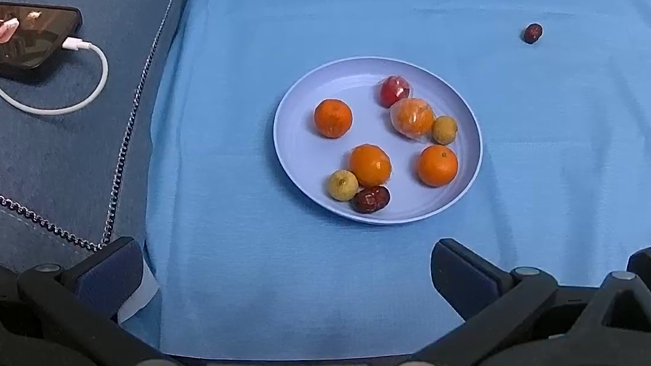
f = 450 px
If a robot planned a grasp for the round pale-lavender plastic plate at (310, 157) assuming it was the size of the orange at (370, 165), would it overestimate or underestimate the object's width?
Underestimate.
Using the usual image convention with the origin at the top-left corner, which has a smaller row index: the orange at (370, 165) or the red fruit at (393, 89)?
The red fruit.
